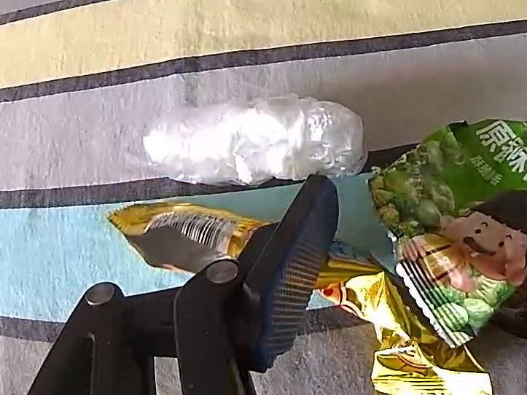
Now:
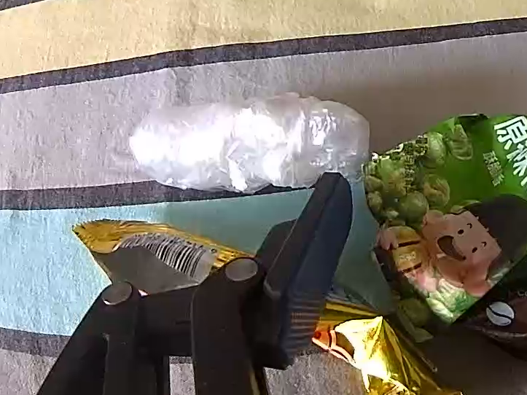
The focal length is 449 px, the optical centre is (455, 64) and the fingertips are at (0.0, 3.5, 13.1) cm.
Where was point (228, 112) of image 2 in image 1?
[234, 112]
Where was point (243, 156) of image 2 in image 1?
[249, 151]
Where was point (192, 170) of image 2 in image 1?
[201, 166]
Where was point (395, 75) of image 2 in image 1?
[387, 77]
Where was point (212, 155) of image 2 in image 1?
[220, 152]
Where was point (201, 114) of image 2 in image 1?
[210, 114]
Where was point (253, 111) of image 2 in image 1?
[257, 111]
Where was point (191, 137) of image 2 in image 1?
[201, 135]
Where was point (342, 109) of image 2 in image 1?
[338, 108]
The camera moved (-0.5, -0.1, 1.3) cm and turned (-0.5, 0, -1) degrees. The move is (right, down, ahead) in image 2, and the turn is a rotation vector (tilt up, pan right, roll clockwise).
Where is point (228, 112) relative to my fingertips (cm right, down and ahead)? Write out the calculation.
Match in image 1: (234, 112)
Lens distortion: too large to triangulate
Depth by eye ≈ 11.6 cm
Right of the camera ≈ -6.5 cm
Down from the camera ≈ 1.4 cm
From the fingertips = (right, down, depth) - fingertips = (-6.5, 1.4, 11.6) - (0.0, 3.5, 13.1) = (-6.5, -2.1, -1.5) cm
Between the fingers? no
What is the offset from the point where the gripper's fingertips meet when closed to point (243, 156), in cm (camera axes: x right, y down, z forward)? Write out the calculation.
Match in image 1: (249, 151)
Lens distortion: large, but it has little effect on this depth
Without the rotation = (249, 151) rotated by (0.5, 0, 1) degrees = (248, 143)
Parallax in y = 143 - 156 = -13 px
Pixels from centre = 143 - 64 = 79 px
Depth = (focal length · move down - pixels from centre · move ahead) / parallax = (449 · (-0.1) - 79 · 1.3) / (-13) = (-44.9 - 102.7) / (-13) = -147.6 / (-13) = 11.4 cm
Right of the camera ≈ -5.9 cm
Down from the camera ≈ 2.6 cm
From the fingertips = (right, down, depth) - fingertips = (-5.9, 2.6, 11.4) - (0.0, 3.5, 13.1) = (-5.9, -0.9, -1.7) cm
Between the fingers? no
